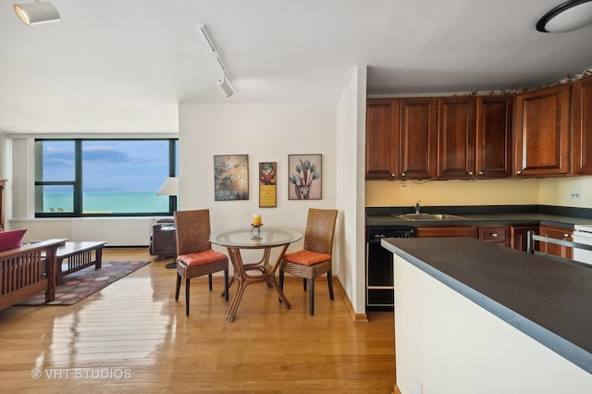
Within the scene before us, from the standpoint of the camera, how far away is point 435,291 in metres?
1.07

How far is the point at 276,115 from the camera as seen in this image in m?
3.31

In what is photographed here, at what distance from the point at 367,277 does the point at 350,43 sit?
2.09 metres

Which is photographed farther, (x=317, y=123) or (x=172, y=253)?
(x=172, y=253)

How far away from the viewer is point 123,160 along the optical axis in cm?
543

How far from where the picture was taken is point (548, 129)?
2.46m

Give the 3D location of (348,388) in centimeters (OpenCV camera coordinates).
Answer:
(33, 121, 157)

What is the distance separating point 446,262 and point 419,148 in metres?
2.01

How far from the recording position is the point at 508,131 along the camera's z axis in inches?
105

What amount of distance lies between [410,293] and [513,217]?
211 centimetres

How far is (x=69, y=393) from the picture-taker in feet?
5.05

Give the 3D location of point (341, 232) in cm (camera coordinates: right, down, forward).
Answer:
(56, 43, 302)

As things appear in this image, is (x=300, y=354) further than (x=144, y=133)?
No

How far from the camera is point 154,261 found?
430 centimetres

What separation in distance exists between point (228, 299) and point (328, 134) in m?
2.39

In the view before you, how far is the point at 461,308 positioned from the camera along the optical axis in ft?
3.01

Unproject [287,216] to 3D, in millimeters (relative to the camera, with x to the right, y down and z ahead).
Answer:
(-119, 269, 3354)

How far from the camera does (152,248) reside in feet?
14.0

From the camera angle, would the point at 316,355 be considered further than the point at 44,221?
No

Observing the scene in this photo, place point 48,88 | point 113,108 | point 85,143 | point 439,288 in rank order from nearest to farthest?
1. point 439,288
2. point 48,88
3. point 113,108
4. point 85,143

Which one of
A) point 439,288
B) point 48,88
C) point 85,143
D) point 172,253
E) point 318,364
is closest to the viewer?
point 439,288

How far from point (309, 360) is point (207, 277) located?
1937 millimetres

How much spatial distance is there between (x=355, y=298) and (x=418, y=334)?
4.08 feet
